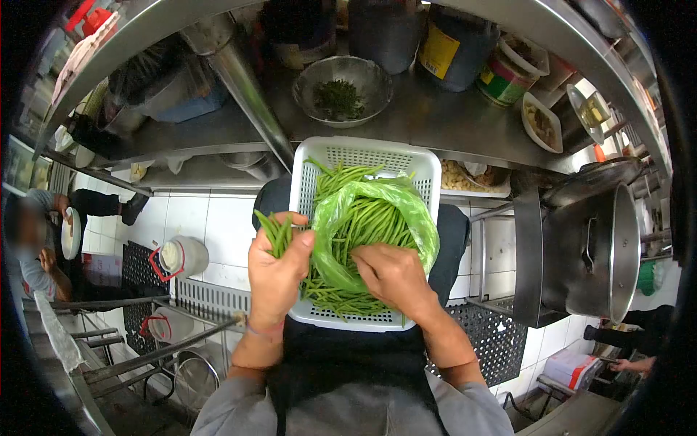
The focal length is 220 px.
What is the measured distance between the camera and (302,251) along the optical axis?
0.236m

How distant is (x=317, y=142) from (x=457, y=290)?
802 millimetres

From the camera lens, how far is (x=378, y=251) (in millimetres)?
299

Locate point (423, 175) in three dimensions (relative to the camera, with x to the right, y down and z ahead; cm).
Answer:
(15.5, -6.9, 42.4)

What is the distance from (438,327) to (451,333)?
0.131 ft

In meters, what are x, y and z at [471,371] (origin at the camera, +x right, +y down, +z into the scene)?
(0.232, 0.298, 0.282)

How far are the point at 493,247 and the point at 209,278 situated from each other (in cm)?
126.2

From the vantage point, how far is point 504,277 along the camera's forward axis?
2.560 feet

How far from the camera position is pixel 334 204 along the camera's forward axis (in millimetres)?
335

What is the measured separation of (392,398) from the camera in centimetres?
21.4

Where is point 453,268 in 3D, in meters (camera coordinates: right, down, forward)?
(0.215, 0.115, 0.399)

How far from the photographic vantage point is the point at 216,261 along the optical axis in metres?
0.857

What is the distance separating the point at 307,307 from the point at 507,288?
878mm

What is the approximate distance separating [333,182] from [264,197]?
145 mm

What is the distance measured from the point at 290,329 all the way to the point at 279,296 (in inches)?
8.14

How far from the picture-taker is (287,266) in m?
0.228

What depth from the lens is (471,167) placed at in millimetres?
552

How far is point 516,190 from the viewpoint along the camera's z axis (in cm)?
60.0
